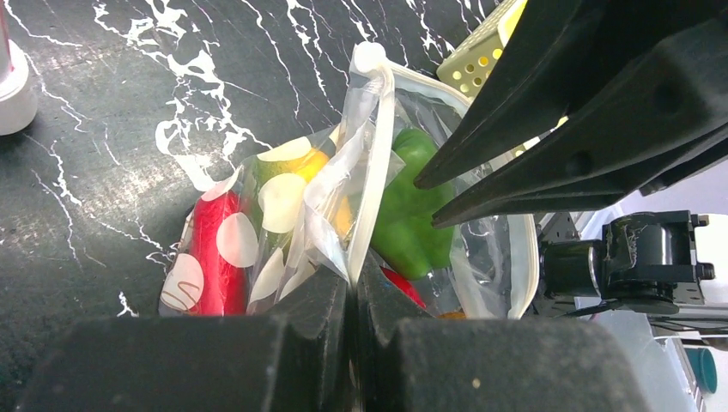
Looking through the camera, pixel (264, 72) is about 263 mm away.
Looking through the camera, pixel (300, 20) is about 290 mm away.
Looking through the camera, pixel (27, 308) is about 169 mm away.
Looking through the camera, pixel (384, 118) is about 126 mm away.
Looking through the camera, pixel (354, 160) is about 128 mm away.
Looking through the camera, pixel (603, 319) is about 520 mm away.
